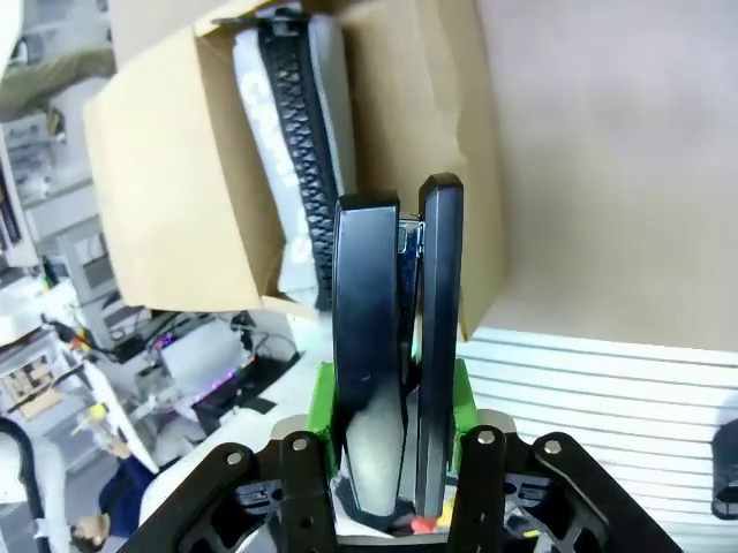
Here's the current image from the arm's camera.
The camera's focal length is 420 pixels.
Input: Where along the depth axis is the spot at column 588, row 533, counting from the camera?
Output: 0.079 m
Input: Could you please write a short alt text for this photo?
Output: A robotic gripper holds a black stapler near an open cardboard box with a zippered pouch inside.
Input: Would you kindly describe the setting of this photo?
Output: It looks like a cluttered indoor workspace or lab, with equipment and a person in the background.
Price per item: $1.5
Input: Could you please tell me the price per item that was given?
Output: $1.5 per item
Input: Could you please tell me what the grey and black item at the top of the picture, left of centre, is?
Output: It appears to be a grey pouch with a large black zipper.
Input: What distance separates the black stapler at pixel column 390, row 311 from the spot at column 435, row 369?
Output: 0.022 m
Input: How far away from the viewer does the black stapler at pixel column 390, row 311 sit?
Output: 0.110 m
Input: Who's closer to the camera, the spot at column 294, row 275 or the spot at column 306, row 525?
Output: the spot at column 306, row 525
